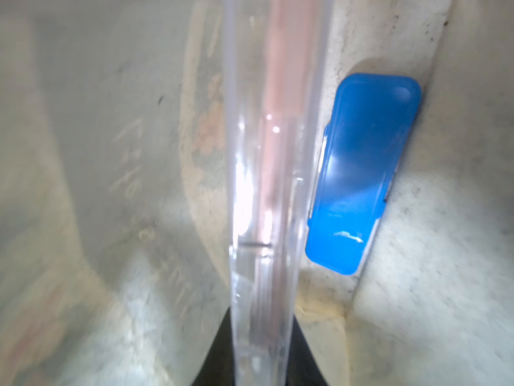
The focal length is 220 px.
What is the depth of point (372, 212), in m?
0.167
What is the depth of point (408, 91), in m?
0.132
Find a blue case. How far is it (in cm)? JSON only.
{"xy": [376, 101], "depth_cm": 14.0}
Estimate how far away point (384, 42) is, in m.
0.132
